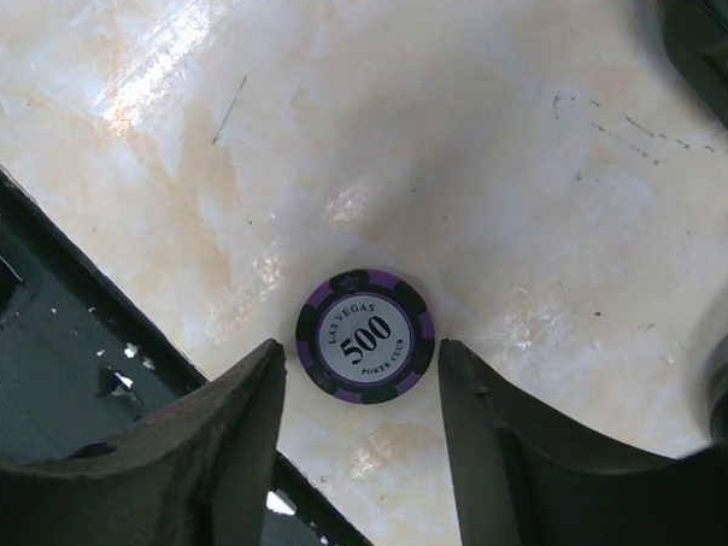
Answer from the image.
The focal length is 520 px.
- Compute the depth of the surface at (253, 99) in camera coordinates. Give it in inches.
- Depth: 6 in.
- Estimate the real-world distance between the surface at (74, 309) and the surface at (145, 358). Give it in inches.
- It's about 1 in.
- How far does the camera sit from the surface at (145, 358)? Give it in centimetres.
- The surface at (145, 358) sits about 15 cm away.
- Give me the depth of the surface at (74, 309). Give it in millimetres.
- The depth is 153 mm.
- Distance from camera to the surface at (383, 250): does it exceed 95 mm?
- yes
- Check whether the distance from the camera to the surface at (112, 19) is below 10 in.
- yes
